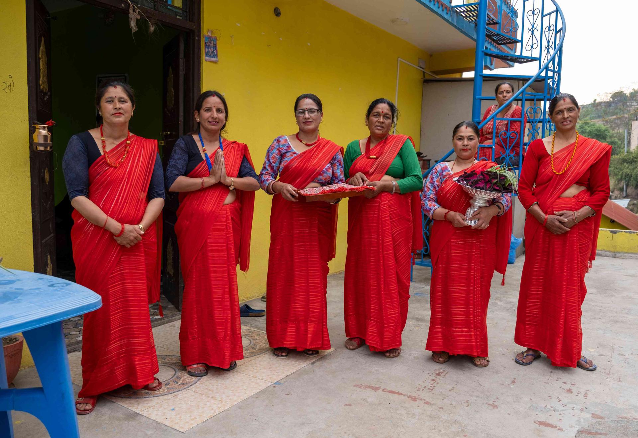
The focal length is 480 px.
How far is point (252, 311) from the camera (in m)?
4.738
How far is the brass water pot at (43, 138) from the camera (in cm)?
324.0
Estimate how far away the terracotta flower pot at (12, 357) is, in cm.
303.9
